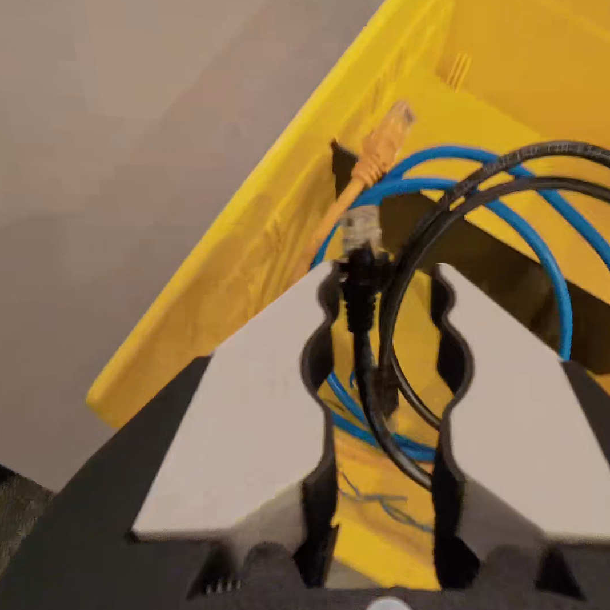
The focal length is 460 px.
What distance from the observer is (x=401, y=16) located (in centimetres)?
20.3

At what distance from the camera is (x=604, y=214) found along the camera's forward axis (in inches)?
10.85

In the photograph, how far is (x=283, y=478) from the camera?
0.231 ft

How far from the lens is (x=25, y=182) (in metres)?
0.288

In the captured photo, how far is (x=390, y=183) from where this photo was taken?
191 mm
